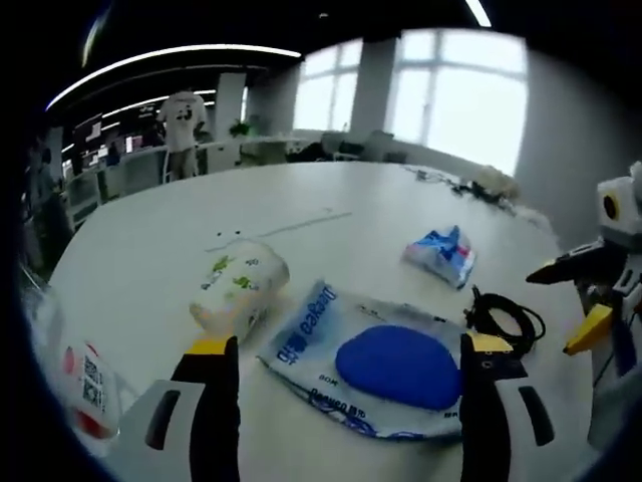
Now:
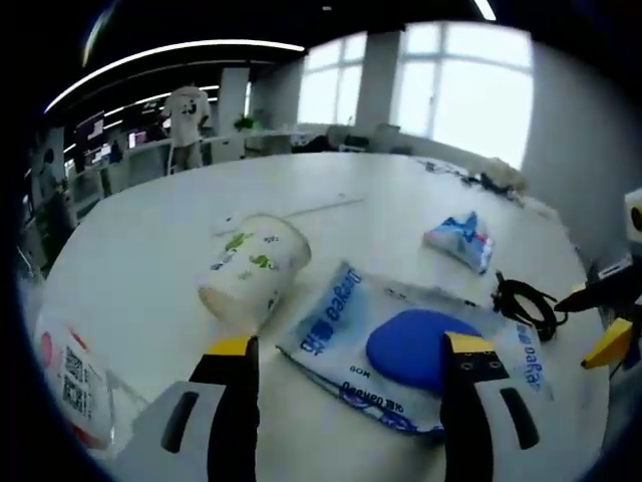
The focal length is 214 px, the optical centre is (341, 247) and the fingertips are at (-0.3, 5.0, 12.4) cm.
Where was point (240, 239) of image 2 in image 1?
[224, 262]
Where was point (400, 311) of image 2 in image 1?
[369, 327]
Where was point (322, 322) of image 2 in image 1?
[297, 336]
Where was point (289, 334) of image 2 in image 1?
[267, 345]
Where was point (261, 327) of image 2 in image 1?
[243, 341]
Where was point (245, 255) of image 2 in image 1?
[228, 277]
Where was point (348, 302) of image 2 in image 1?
[322, 318]
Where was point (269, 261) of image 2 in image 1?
[249, 282]
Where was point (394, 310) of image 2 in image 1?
[364, 326]
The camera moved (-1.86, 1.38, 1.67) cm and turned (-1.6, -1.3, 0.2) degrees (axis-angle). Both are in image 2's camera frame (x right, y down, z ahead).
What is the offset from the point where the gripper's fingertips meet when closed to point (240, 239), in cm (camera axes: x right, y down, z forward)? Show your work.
Same point in image 1: (224, 262)
Lens distortion: too large to triangulate
Depth by eye ≈ 14.9 cm
Right of the camera ≈ -7.7 cm
Down from the camera ≈ -0.6 cm
From the fingertips = (right, down, depth) − fingertips = (-7.7, -0.6, 14.9) − (-0.3, 5.0, 12.4) = (-7.4, -5.6, 2.5) cm
If I closed now, would that point be between the fingertips? no
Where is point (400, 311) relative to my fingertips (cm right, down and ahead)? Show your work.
Same point in image 1: (369, 327)
Lens distortion: small
Without the rotation = (369, 327) rotated by (1.6, 1.3, -0.2) degrees = (374, 320)
Shift in x = 374 − 400 = -26 px
Pixels from centre = 374 − 341 = 33 px
Depth = (focal length × move right − pixels from centre × move ahead) ÷ shift = (214 × (-1.86) − 33 × 1.67) ÷ (-26) = (-398.04 − 55.11) ÷ (-26) = -453.15 ÷ (-26) = 17.4 cm
Right of the camera ≈ 5.1 cm
Down from the camera ≈ 5.6 cm
From the fingertips = (right, down, depth) − fingertips = (5.1, 5.6, 17.4) − (-0.3, 5.0, 12.4) = (5.4, 0.6, 5.0) cm
If I closed now, would that point be between the fingertips? no
